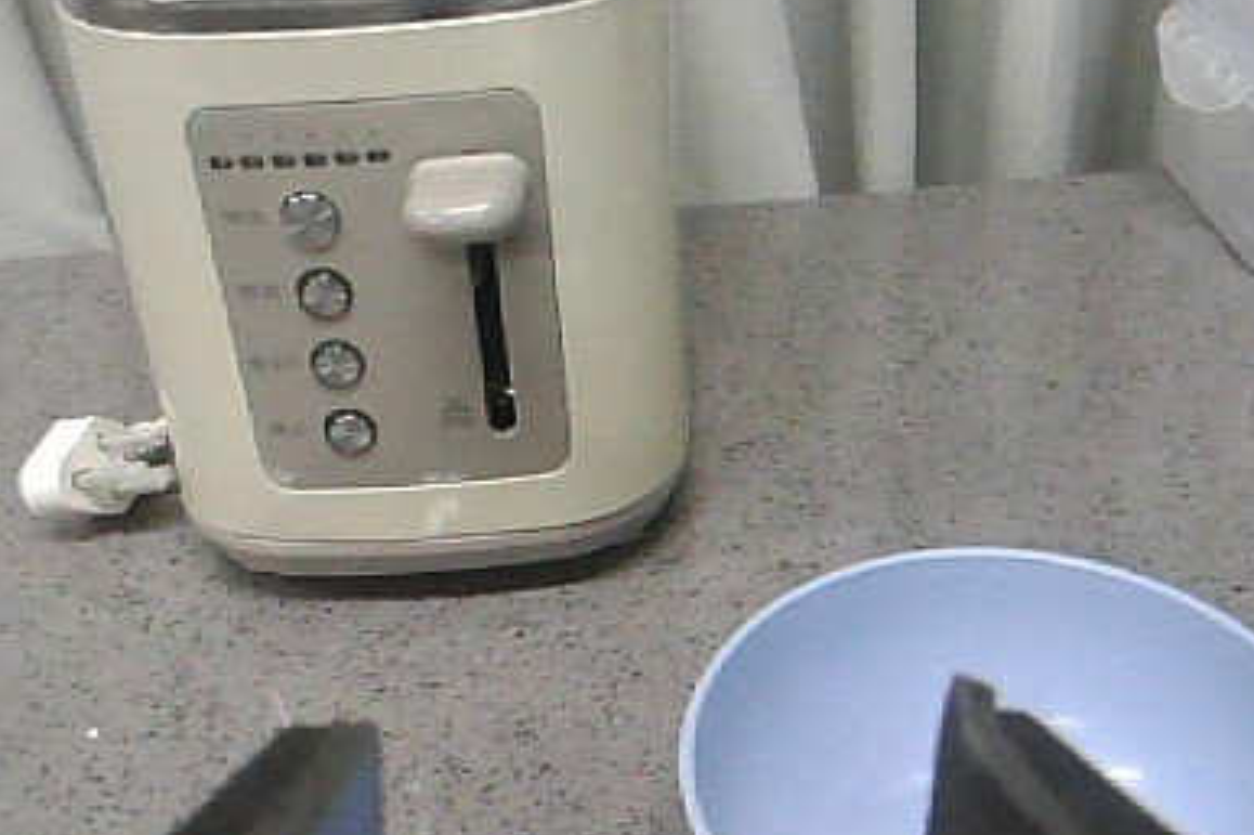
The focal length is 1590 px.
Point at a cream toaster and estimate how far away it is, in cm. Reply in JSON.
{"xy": [365, 1], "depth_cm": 35.9}
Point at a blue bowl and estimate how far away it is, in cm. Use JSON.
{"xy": [813, 716], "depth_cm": 37.0}
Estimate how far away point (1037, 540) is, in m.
0.47
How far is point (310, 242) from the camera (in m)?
0.39
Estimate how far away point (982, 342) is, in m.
0.56
